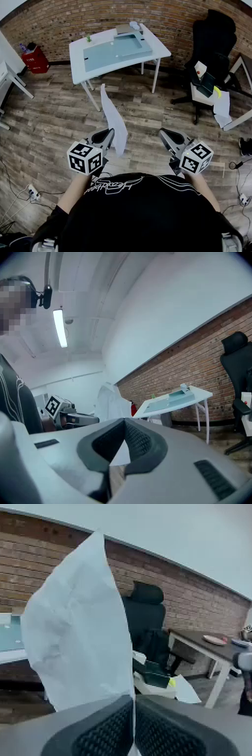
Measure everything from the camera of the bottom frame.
Check if point x=150, y=560 is closer to camera than point x=202, y=671. Format: JSON
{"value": true}
At what distance from the camera does point x=245, y=576 appear (centimetres)? Format: JSON
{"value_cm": 198}
Check: point x=26, y=580 nearer than 200 cm to camera? Format: JSON
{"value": true}
Would you say point x=129, y=528 is behind point x=249, y=619, depth-wise, from the camera's view? Format: JSON
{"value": false}
If you measured straight from point x=249, y=619 to point x=245, y=576 with a ruler, what would you get (centimetres)? Format: JSON
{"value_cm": 97}
How far away does point x=205, y=559 sit from the point where this was shot (centimetres)? Format: JSON
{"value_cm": 155}
